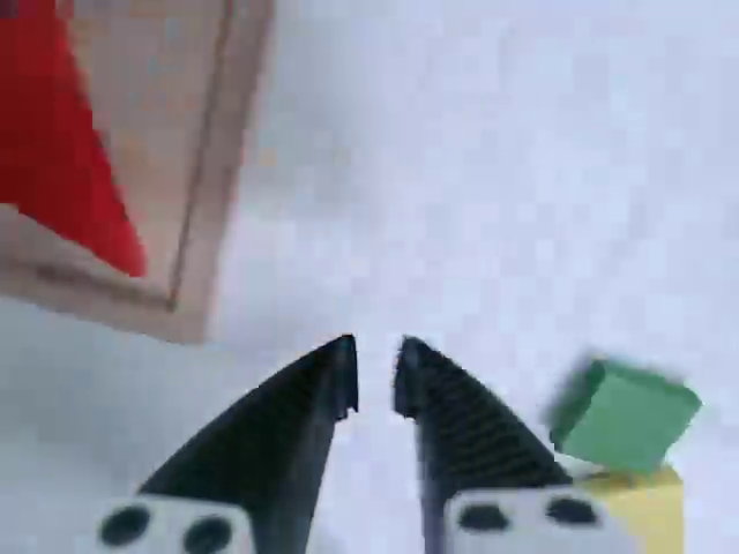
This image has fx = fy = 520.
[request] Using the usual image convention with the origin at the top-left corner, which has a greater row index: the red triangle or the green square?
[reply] The green square.
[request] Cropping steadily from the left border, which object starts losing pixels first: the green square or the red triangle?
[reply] The red triangle.
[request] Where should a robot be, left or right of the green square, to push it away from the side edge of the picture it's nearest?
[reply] Right.
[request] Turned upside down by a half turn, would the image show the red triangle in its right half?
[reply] Yes.
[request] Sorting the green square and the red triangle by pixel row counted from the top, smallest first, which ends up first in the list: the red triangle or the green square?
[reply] The red triangle.
